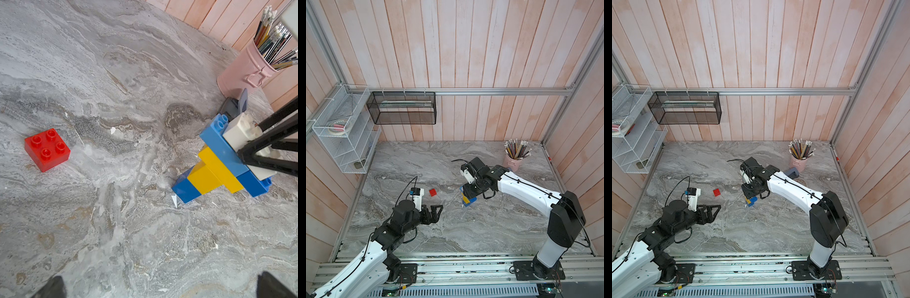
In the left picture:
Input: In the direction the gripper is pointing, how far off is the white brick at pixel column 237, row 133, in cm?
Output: 12.6cm.
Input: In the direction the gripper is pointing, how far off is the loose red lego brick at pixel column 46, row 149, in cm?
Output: 12.5cm.
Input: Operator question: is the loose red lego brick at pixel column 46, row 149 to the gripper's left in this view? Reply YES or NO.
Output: YES.
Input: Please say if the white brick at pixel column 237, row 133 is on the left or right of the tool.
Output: Right.
